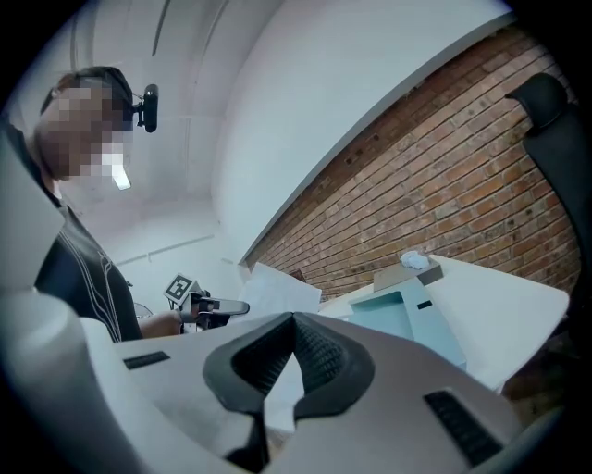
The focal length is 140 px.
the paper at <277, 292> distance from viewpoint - 12.1 in
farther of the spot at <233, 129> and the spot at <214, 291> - the spot at <214, 291>
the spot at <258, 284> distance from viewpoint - 12.5 in
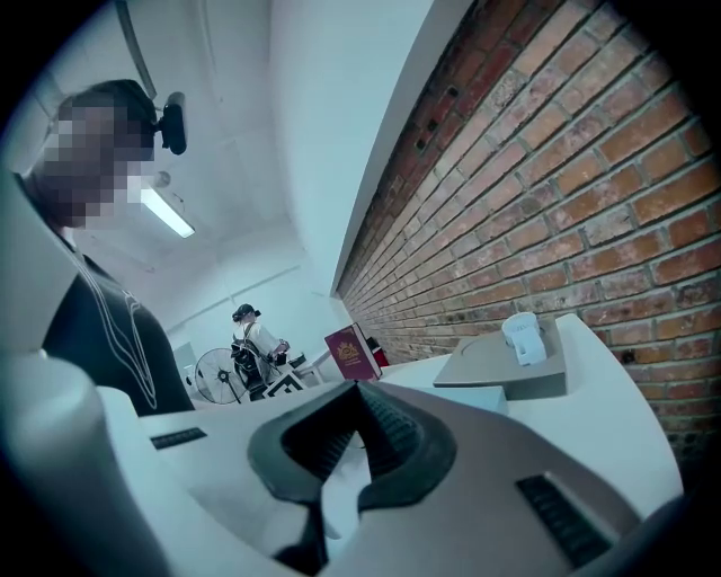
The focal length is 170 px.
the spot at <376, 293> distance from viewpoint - 49.8 in
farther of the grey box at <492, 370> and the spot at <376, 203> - the spot at <376, 203>
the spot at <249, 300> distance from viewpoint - 91.3 in
